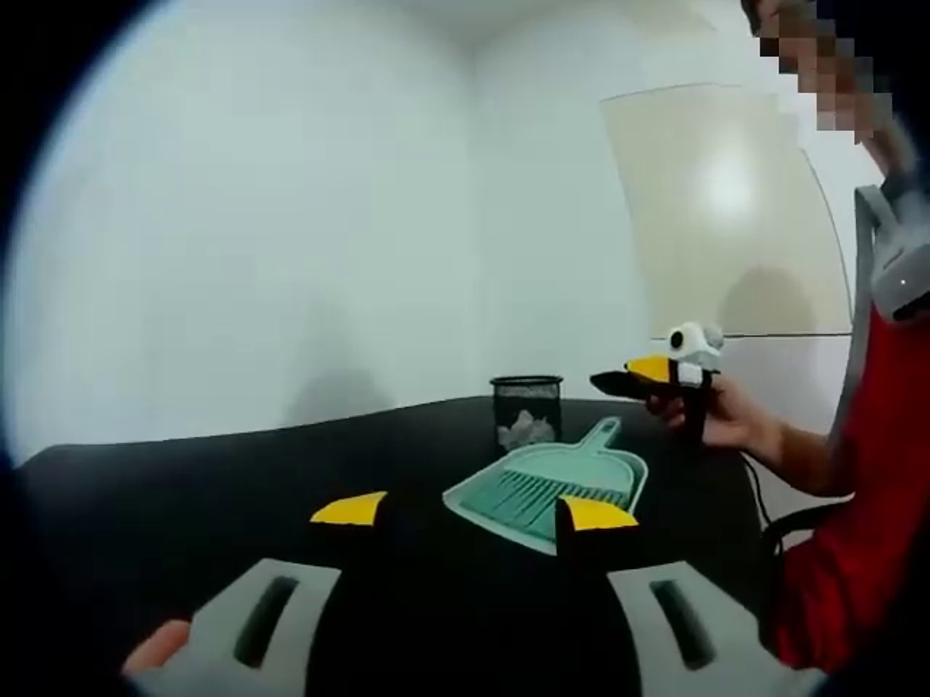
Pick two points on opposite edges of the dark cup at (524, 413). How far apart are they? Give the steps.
Physical size ≈ 8.0 cm
Edges: (494, 416), (559, 411)
Size in pixels = √((559 - 494)² + (416 - 411)²) = 65 px
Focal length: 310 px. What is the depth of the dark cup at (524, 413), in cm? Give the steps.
Depth = focal length · physical size / size in pixels = 310 · 8.0 / 65 = 38.2 cm
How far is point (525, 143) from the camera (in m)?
0.842
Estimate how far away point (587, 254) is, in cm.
76.0
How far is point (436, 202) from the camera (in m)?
0.854
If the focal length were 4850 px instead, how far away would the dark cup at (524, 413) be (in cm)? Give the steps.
Depth = focal length · physical size / size in pixels = 4850 · 8.0 / 65 = 596.9 cm
